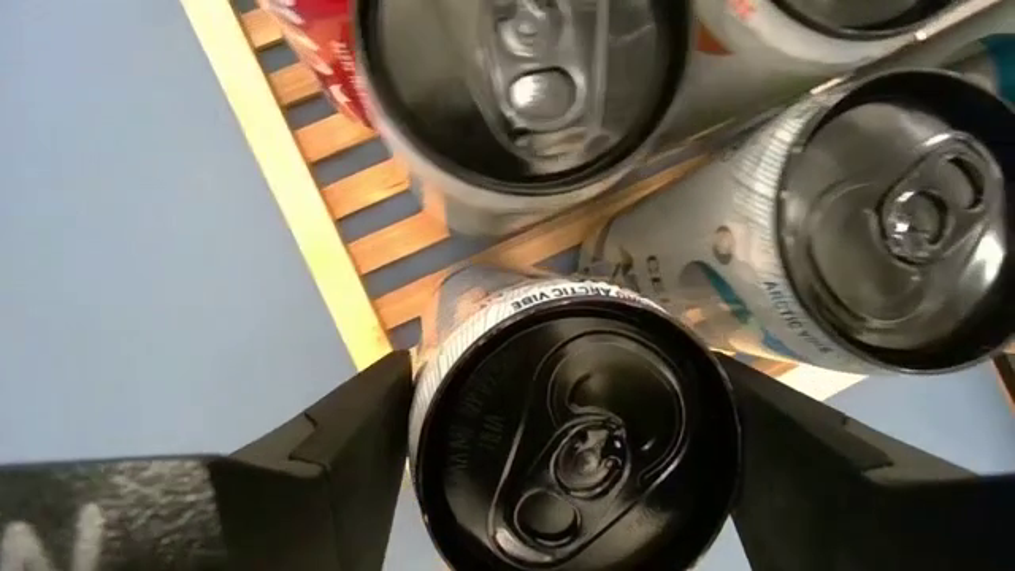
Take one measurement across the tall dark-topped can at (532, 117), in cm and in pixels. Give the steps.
Physical size ≈ 4.9 cm
Opposite edges: (371, 117), (665, 117)
Size in the image = 665 − 371 = 294 px
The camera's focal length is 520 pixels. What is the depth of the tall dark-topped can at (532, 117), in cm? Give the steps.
Depth = focal length × physical size / size in the image = 520 × 4.9 / 294 = 8.7 cm
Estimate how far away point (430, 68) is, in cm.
8.3
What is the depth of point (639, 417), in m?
0.08
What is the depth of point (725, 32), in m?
0.09
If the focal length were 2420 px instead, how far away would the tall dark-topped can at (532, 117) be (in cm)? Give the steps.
Depth = focal length × physical size / size in the image = 2420 × 4.9 / 294 = 40.3 cm
